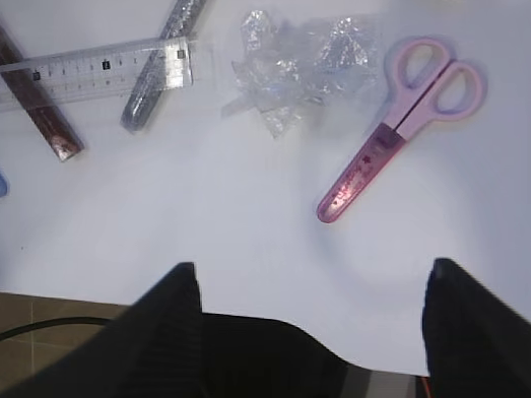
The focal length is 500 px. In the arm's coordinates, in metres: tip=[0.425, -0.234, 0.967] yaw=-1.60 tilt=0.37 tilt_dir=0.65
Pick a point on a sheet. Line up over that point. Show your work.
Sheet: at (292, 72)
Going straight down, the gripper lands at: (374, 172)
Offset right in the picture ≈ -0.051 m
Offset up in the picture ≈ 0.059 m
Picture right, in the arm's axes = (cos(yaw), sin(yaw)) = (cos(-1.60), sin(-1.60)) = (-0.029, -1.000)
Picture up, in the arm's axes = (-sin(yaw), cos(yaw)) = (1.000, -0.029)
Move = offset right × picture right + offset up × picture up = -0.051 × (-0.029, -1.000) + 0.059 × (1.000, -0.029) = (0.060, 0.049) m
New position = tip + move = (0.425, -0.234) + (0.060, 0.049) = (0.485, -0.185) m
Distance to move = √(0.060² + 0.049²) = 0.077 m
Lined up before moving (within 0.02 m)? 0.077 ≥ 0.02, so no
